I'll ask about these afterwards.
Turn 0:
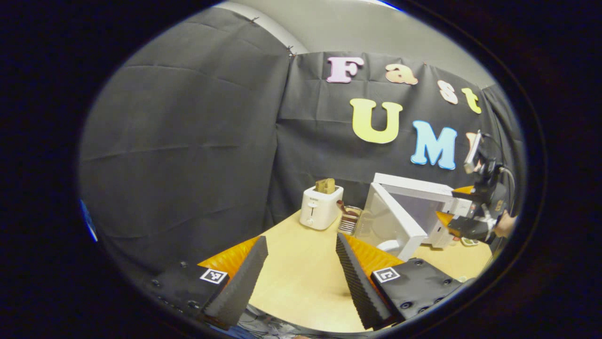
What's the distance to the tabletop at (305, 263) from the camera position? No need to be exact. 15 inches
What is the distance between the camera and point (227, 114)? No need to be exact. 26 inches
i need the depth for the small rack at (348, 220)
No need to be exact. 23 inches
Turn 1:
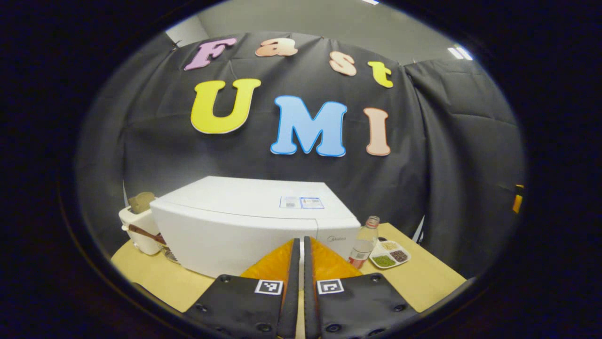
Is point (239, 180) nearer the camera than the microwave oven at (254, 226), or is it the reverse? The microwave oven at (254, 226)
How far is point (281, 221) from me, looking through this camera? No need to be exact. 9 inches
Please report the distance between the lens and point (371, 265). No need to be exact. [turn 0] 3 inches
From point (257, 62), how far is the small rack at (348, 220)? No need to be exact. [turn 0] 47 inches
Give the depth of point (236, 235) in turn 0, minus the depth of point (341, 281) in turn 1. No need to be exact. 29 inches
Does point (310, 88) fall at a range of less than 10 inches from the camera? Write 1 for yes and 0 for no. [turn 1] 0
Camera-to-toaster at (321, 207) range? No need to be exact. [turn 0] 23 inches
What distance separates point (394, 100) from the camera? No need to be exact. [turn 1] 31 inches
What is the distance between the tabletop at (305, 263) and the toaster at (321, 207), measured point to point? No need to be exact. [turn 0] 10 inches
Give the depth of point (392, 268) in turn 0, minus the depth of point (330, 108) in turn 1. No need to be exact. -25 inches
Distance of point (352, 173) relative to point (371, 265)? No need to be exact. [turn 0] 36 inches
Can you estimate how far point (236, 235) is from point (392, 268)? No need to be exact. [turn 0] 38 inches
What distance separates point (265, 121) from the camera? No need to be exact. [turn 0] 36 inches
